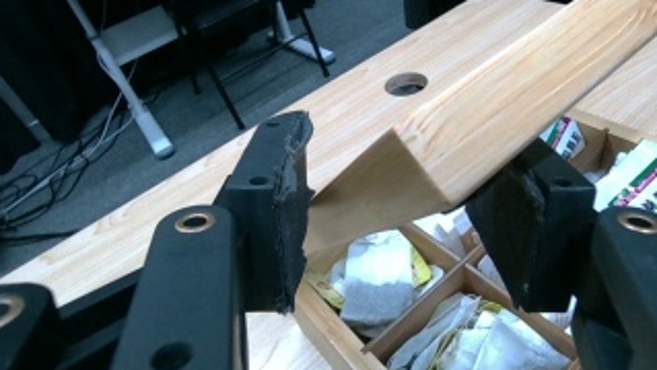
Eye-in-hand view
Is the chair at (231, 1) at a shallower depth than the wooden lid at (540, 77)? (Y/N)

N

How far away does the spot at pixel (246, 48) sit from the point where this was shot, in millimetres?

~2286 mm

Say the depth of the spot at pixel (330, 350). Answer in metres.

~0.252 m

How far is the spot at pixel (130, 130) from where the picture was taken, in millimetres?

~1994 mm

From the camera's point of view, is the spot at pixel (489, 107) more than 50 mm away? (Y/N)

Y

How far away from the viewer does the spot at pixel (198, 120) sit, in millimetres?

~1916 mm

